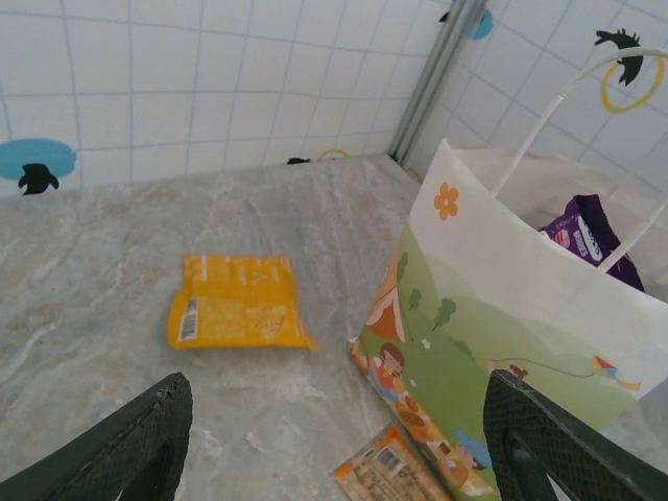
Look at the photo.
Of the spot at 426,264 and the spot at 262,356, the one sitting further away is the spot at 262,356.
The estimated depth of the yellow-orange packet near 238,303 from the camera is 16.9 in.
From where the picture was taken, the spot at 463,401 is about 12.3 in away.
Between the spot at 453,80 and the spot at 100,457, the one that lies farther from the camera is the spot at 453,80.
